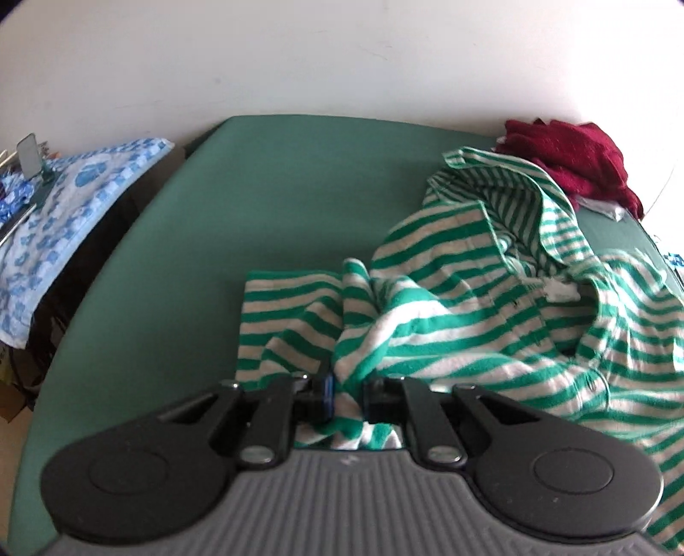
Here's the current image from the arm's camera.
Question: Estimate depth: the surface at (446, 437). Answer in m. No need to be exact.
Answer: In this image, the depth of the surface at (446, 437) is roughly 0.07 m.

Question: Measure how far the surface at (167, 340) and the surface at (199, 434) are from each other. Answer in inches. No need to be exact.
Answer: Straight-line distance, the surface at (167, 340) to the surface at (199, 434): 7 in.

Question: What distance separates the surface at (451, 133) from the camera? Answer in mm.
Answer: Along the camera's viewing axis, the surface at (451, 133) is 540 mm out.

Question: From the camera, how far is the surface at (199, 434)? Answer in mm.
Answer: The surface at (199, 434) appears at a camera distance of 65 mm.

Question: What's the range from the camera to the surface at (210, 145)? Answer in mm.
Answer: The depth of the surface at (210, 145) is 433 mm.

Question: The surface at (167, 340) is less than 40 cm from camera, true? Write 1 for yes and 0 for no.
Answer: 1

